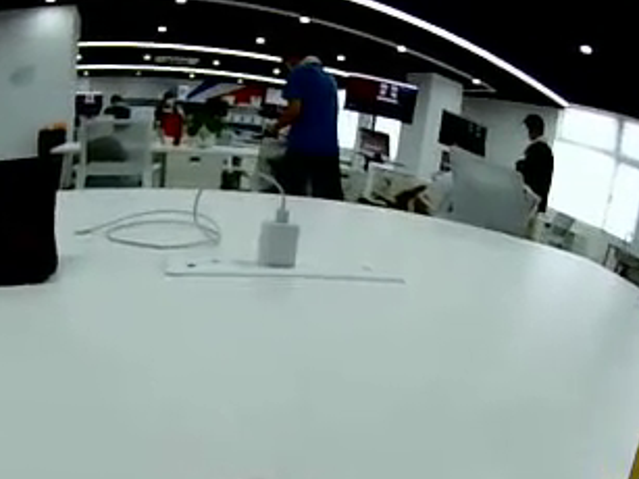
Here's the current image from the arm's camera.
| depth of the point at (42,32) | 419.7 centimetres |
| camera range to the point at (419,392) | 29.6 centimetres |
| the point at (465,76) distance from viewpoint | 606.3 centimetres |
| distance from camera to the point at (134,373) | 25.0 centimetres |
